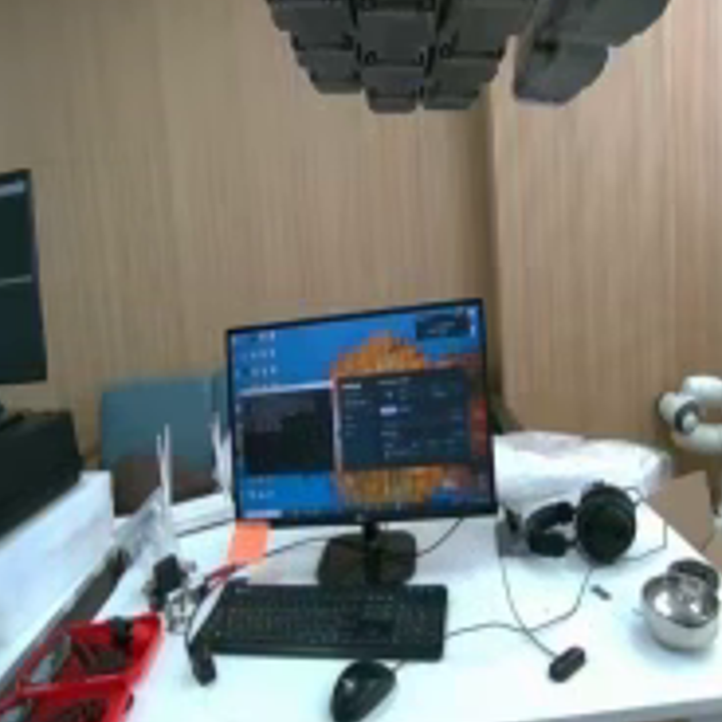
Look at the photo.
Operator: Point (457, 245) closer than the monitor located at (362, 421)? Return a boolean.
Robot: False
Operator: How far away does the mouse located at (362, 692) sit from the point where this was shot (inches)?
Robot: Around 30.9 inches.
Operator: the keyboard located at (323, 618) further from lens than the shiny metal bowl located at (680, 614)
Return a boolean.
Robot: True
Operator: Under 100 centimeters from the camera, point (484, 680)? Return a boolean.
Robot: True
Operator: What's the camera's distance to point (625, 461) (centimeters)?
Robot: Around 117.0 centimeters.
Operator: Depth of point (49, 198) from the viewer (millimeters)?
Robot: Around 2741 millimeters.
